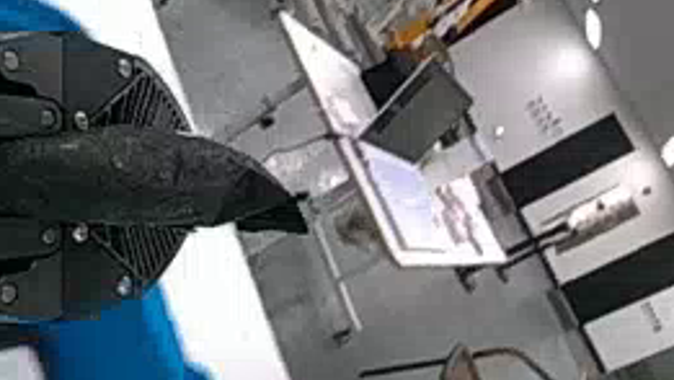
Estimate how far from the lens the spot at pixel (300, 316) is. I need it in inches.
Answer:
Approximately 80.6 in
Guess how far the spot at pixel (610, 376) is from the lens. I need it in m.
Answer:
Approximately 8.895 m
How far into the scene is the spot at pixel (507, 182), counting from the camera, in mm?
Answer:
Approximately 8983 mm
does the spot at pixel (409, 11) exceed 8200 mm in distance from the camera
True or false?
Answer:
False
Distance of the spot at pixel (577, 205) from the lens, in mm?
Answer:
Approximately 8782 mm
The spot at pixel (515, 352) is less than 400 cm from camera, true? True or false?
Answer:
True
